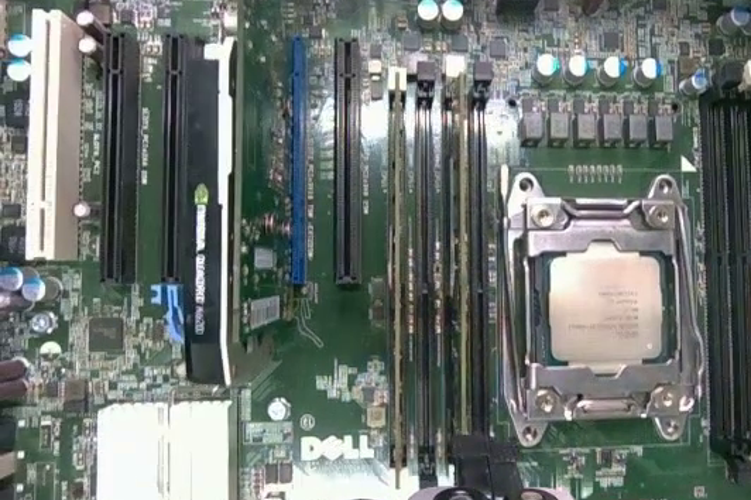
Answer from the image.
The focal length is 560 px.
What's the processor's width? 4.4 centimeters
Please tell me the depth of the processor as seen from the camera. 20.9 centimeters
